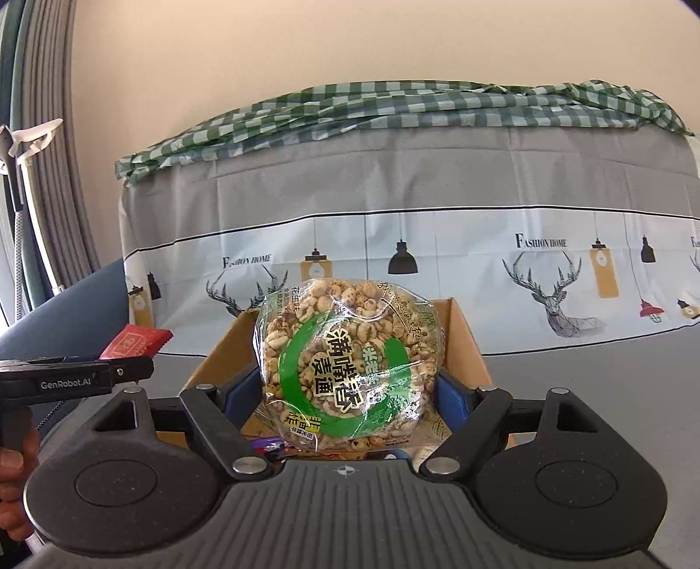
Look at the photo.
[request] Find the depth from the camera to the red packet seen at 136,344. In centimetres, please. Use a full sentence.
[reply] In this image, the depth of the red packet seen at 136,344 is roughly 23.3 cm.
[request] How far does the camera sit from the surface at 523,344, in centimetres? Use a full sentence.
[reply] From where the picture was taken, the surface at 523,344 is about 50.0 cm away.
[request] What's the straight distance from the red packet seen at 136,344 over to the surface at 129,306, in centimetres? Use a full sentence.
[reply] As the crow flies, the red packet seen at 136,344 to the surface at 129,306 is 46.5 cm.
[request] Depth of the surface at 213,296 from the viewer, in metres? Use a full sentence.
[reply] Looking through the camera, the surface at 213,296 is about 0.653 m away.
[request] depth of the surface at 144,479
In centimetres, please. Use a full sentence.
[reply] Relative to the camera, the surface at 144,479 sits at a depth of 4.5 cm.
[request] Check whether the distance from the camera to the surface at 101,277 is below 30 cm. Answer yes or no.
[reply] No.
